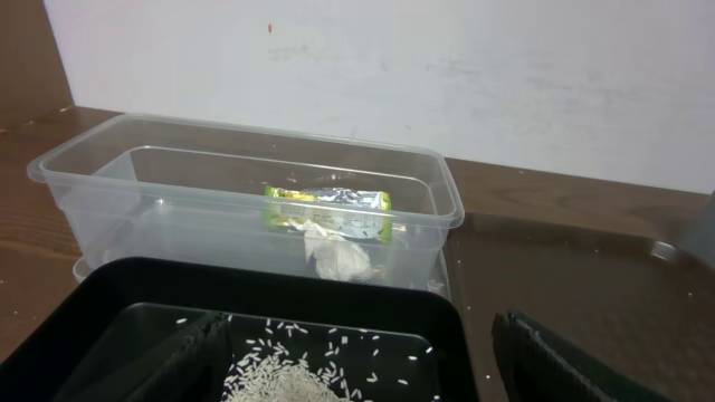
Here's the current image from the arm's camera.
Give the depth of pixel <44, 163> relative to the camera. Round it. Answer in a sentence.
Pixel <44, 163> sits 26 centimetres from the camera.
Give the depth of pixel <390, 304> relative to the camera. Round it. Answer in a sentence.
Pixel <390, 304> sits 28 centimetres from the camera.
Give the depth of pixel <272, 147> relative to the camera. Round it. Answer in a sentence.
Pixel <272, 147> sits 39 centimetres from the camera.
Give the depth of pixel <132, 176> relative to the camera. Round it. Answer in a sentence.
Pixel <132, 176> sits 37 centimetres from the camera.
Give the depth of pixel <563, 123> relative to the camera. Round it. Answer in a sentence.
Pixel <563, 123> sits 55 centimetres from the camera.
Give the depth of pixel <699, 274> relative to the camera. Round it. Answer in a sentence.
Pixel <699, 274> sits 39 centimetres from the camera.
